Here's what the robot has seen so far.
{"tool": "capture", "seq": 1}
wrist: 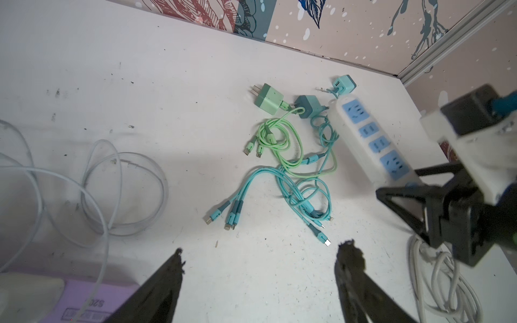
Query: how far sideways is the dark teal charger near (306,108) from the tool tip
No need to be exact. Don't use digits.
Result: Eleven centimetres right
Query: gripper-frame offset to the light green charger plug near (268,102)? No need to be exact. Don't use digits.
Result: Three centimetres right, two centimetres up and twenty-nine centimetres forward
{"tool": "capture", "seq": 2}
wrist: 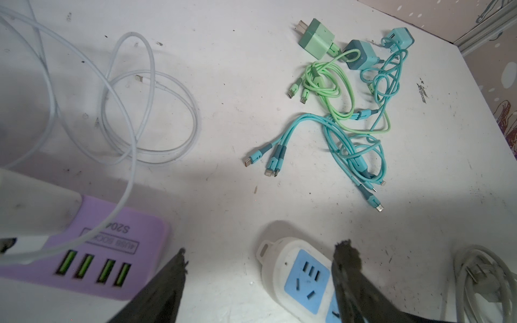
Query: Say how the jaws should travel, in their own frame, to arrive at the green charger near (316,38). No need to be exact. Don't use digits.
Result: Ten centimetres right, twelve centimetres up and twenty-six centimetres forward
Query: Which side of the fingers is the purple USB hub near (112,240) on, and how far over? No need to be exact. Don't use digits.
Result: Nine centimetres left
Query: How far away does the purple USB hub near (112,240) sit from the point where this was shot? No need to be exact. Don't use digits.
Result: Twelve centimetres
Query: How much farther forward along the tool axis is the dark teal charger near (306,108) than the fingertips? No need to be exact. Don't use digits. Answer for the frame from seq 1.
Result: Thirty-one centimetres
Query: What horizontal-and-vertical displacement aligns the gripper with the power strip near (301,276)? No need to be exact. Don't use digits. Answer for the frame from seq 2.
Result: Four centimetres right and six centimetres down
